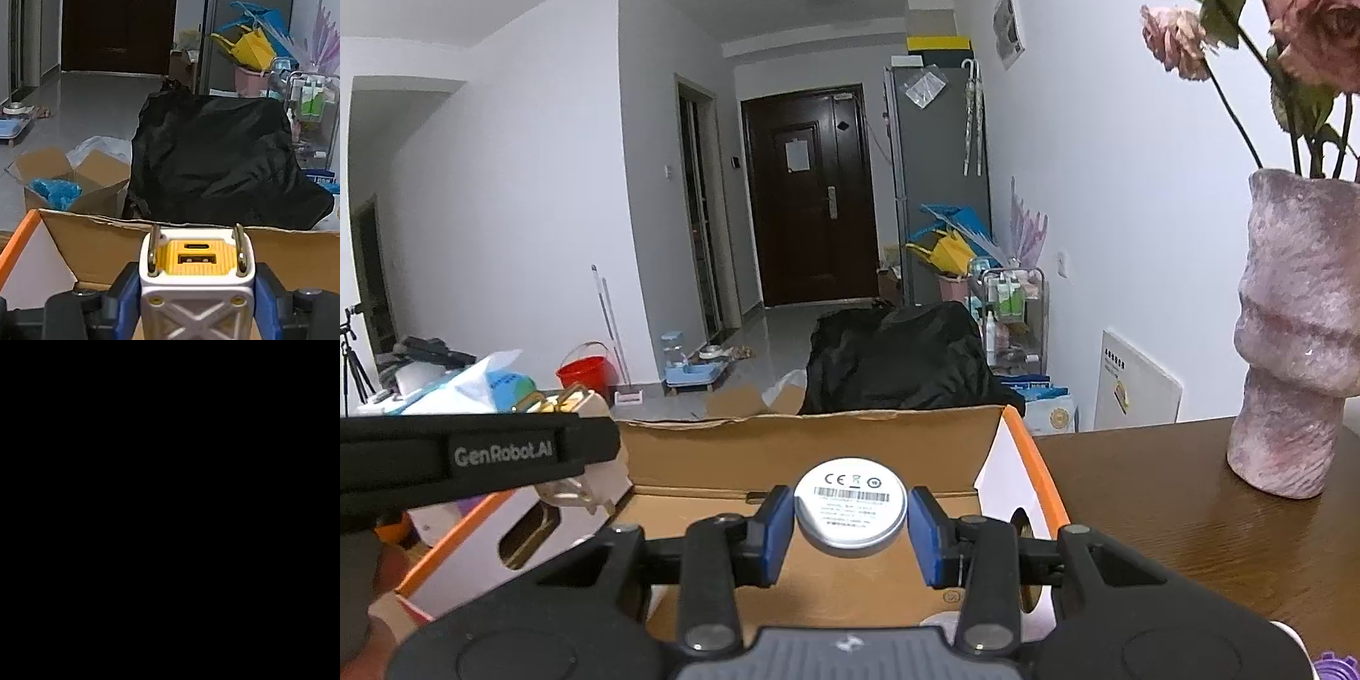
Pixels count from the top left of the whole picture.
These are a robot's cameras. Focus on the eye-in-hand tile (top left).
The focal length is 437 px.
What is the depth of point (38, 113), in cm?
298.1
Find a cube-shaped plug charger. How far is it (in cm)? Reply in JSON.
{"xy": [197, 304], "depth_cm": 13.1}
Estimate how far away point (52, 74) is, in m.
4.113
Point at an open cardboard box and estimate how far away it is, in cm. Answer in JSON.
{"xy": [317, 243], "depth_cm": 31.5}
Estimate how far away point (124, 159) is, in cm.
205.9
